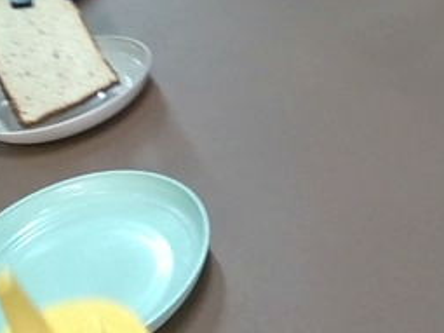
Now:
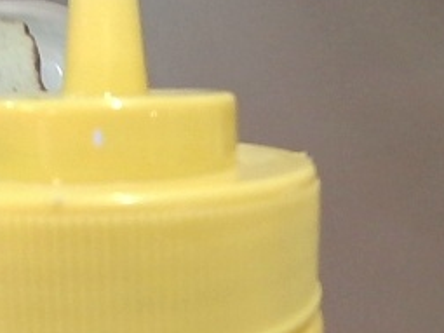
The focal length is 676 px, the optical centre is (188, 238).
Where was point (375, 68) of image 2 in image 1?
[347, 11]
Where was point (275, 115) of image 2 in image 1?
[282, 60]
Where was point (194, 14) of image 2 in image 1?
[199, 20]
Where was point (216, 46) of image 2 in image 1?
[223, 33]
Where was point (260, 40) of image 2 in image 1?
[255, 20]
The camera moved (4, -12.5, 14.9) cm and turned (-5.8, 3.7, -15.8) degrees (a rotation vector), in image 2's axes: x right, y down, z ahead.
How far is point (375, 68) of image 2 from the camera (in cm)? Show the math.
Match in image 1: (347, 11)
Lens distortion: small
With the camera's turn undone = (347, 11) rotated by (5.8, -3.7, 15.8) degrees = (373, -15)
Parallax in y = -15 - 68 = -83 px
Pixels from centre = -15 - 238 = -253 px
Depth = (focal length * move down - pixels from centre * move ahead) / parallax = (676 * (-12.5) - (-253) * 14.9) / (-83) = (-8450 - (-3769.7)) / (-83) = -4680.3 / (-83) = 56.4 cm
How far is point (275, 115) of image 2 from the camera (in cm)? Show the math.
Match in image 1: (282, 60)
Lens distortion: small
With the camera's turn undone = (282, 60) rotated by (5.8, -3.7, 15.8) degrees = (296, 15)
Parallax in y = 15 - 115 = -100 px
Pixels from centre = 15 - 238 = -223 px
Depth = (focal length * move down - pixels from centre * move ahead) / parallax = (676 * (-12.5) - (-223) * 14.9) / (-100) = (-8450 - (-3322.7)) / (-100) = -5127.3 / (-100) = 51.3 cm
